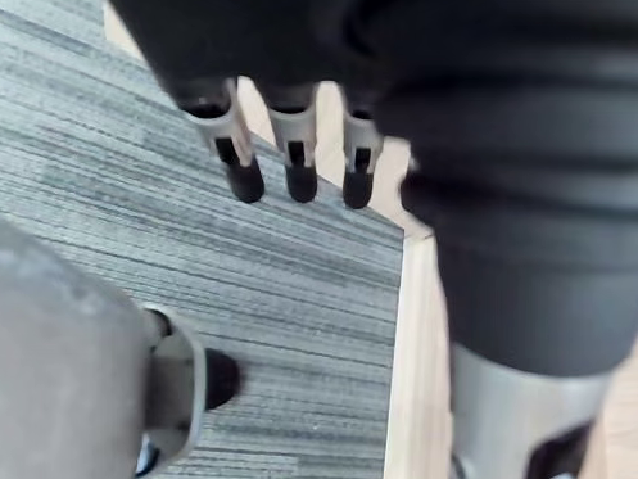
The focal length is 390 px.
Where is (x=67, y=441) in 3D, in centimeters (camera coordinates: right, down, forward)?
(-4.2, 3.4, 6.6)

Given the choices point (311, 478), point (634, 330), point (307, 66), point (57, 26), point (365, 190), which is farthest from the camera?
point (57, 26)

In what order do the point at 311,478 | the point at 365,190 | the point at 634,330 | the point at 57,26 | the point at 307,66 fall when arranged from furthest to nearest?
the point at 57,26
the point at 311,478
the point at 365,190
the point at 307,66
the point at 634,330

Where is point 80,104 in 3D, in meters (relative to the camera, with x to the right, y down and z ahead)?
(-0.256, -0.143, 0.460)

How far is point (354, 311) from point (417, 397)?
0.135 metres

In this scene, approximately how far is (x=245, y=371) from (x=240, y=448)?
0.264 ft

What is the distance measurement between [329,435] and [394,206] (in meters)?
0.292

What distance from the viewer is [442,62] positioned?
0.043 m

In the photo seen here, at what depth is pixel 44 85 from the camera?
0.452m

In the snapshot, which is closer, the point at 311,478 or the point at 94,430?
the point at 94,430

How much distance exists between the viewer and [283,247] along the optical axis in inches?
19.62

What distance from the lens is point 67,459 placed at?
66mm

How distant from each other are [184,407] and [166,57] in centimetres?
10.1

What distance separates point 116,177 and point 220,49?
0.433 meters

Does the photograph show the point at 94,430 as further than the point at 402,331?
No

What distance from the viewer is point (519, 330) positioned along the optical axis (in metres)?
0.043

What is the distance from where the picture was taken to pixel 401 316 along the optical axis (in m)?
0.527

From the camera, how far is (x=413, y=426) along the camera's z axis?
43.6cm

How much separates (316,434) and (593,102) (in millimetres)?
474

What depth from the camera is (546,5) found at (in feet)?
0.116

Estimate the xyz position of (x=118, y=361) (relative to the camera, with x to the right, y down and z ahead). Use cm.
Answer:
(-4.2, 2.6, 8.5)

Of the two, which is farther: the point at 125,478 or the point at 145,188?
the point at 145,188

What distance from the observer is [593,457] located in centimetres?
50.0
